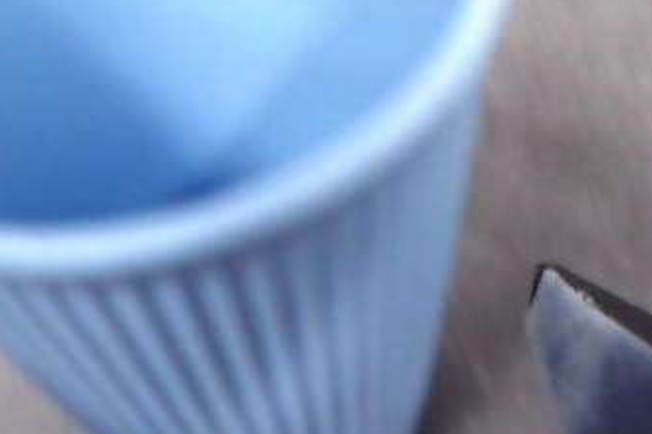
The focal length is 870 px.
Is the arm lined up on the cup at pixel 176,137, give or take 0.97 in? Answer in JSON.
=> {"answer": true}
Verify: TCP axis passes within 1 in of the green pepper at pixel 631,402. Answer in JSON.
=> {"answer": null}
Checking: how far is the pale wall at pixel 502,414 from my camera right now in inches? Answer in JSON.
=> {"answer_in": null}
